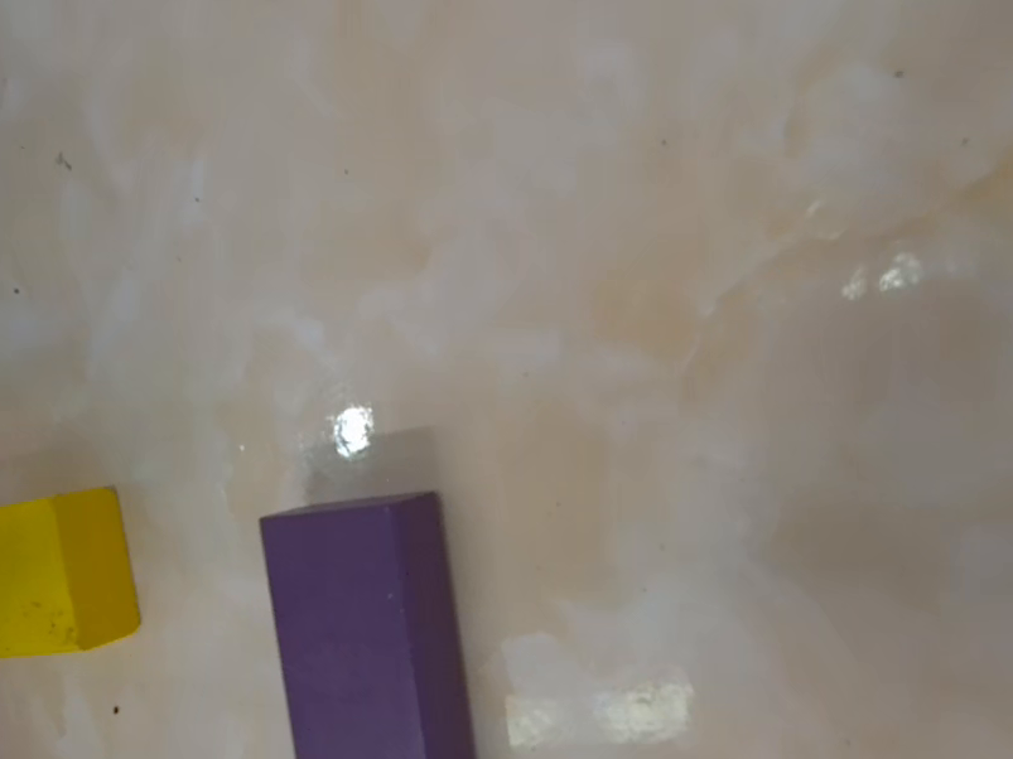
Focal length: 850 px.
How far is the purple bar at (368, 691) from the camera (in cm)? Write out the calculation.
Physical span ≈ 3.2 cm
Opposite edges: (288, 703), (464, 678)
Apparent span = √((464 - 288)² + (703 - 678)²) = 178 px
Depth = focal length · physical span / apparent span = 850 · 3.2 / 178 = 15.3 cm
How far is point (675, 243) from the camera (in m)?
0.136
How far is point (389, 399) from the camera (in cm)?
15.8
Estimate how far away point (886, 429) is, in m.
0.127
